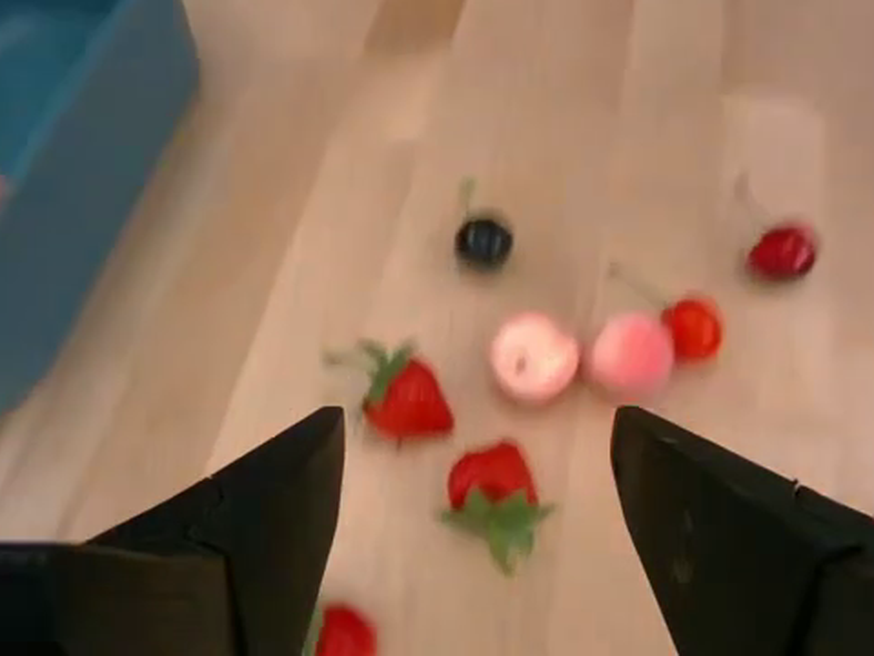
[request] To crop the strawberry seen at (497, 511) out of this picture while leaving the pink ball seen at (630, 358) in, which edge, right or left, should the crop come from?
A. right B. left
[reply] B.
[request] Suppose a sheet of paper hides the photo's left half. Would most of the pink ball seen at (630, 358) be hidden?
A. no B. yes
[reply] A.
